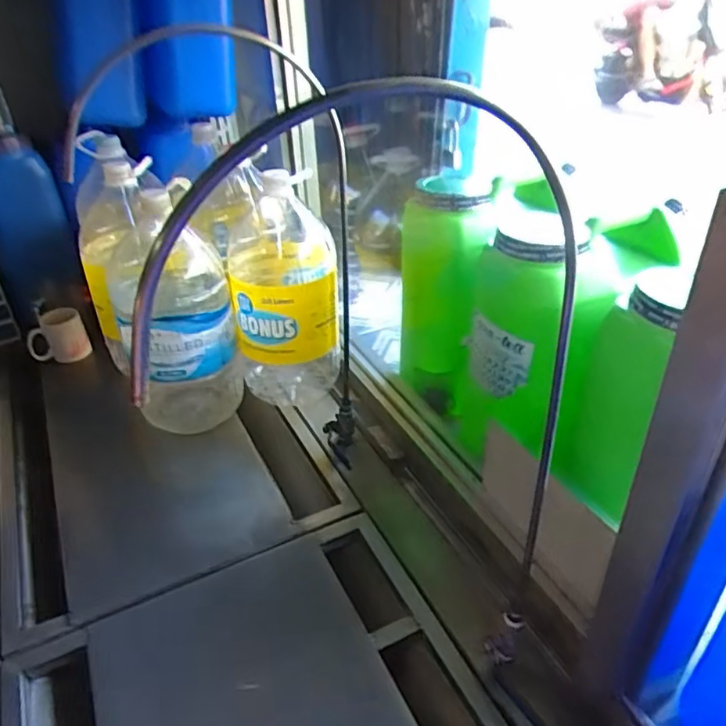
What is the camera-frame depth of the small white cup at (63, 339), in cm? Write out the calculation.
Edge pixels: (26, 344), (91, 344)
Physical size parallel to the image plane ≈ 14.1 cm
Size in the image = 91 - 26 = 65 px
Focal length ≈ 600 px
Depth = focal length · physical size / size in the image = 600 · 14.1 / 65 = 130.2 cm
